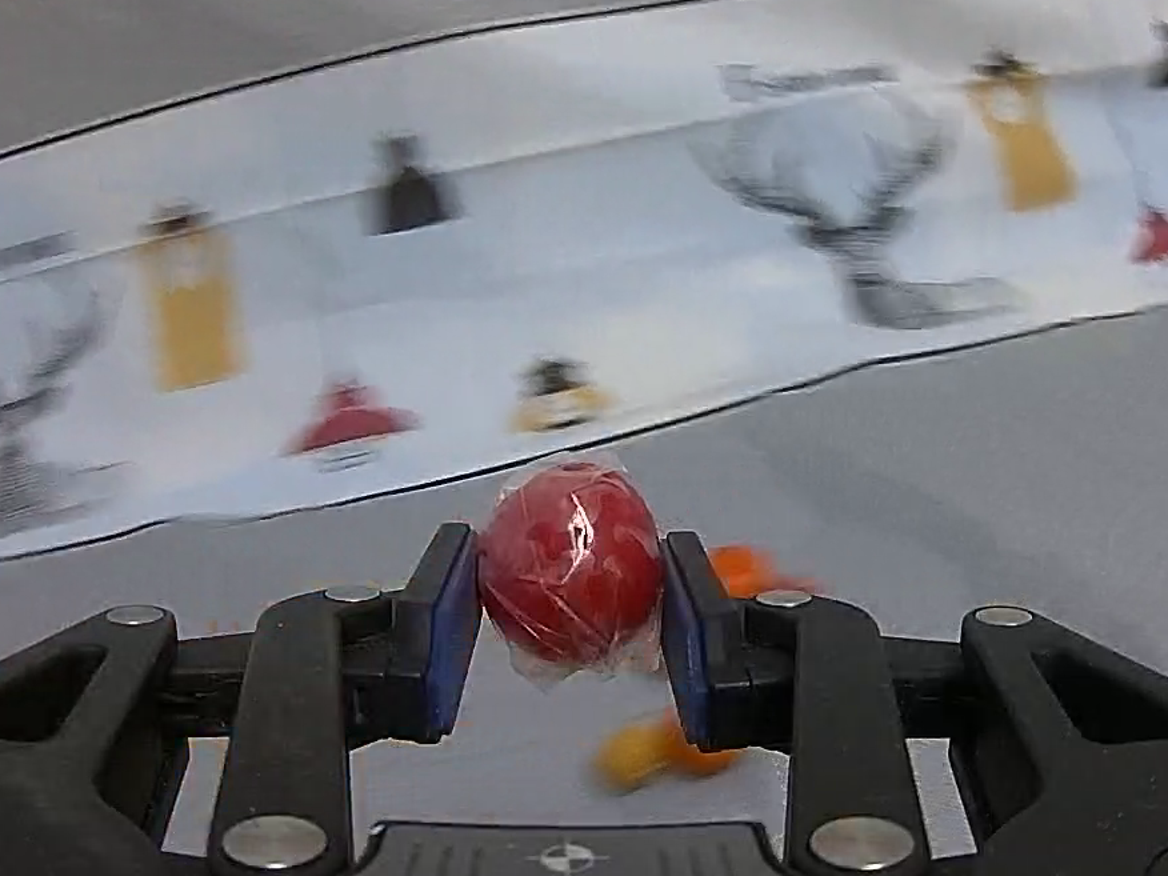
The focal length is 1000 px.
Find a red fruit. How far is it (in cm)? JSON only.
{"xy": [568, 554], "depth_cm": 12.6}
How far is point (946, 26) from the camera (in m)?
0.670
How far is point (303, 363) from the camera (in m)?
0.650
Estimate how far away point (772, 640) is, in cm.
10.0
